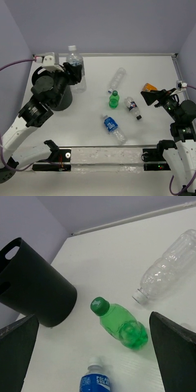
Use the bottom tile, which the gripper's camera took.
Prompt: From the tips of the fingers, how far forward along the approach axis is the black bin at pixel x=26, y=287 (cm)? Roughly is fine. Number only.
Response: 27

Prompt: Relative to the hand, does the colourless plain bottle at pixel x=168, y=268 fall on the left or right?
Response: right

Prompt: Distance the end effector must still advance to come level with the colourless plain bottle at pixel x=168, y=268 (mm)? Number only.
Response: 240

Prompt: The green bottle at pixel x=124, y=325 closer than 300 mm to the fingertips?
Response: Yes

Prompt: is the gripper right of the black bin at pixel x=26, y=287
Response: Yes

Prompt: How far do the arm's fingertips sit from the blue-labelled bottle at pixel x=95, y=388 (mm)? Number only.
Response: 276

